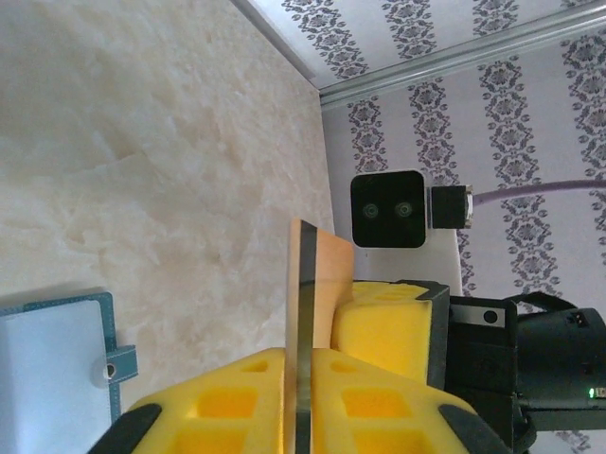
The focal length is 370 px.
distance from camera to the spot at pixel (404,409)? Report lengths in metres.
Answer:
0.066 metres
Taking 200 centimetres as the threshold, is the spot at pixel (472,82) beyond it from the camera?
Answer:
No
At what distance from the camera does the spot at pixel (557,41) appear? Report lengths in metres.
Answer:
0.658 metres
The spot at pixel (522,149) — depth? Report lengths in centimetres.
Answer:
67.3 centimetres
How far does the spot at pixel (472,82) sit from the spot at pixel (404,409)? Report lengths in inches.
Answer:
31.3 inches
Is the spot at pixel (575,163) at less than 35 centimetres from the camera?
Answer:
No
